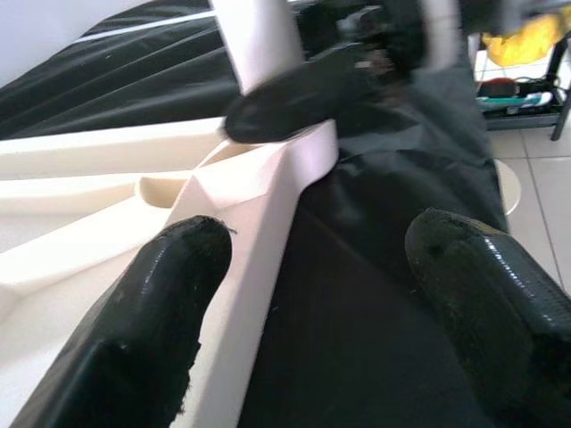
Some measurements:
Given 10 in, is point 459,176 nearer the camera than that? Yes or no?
Yes
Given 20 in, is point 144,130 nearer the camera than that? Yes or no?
Yes
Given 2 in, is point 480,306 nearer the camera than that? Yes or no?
No
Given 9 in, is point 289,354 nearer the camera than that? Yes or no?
Yes
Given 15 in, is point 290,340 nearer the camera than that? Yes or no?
Yes
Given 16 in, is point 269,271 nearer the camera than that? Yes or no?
Yes
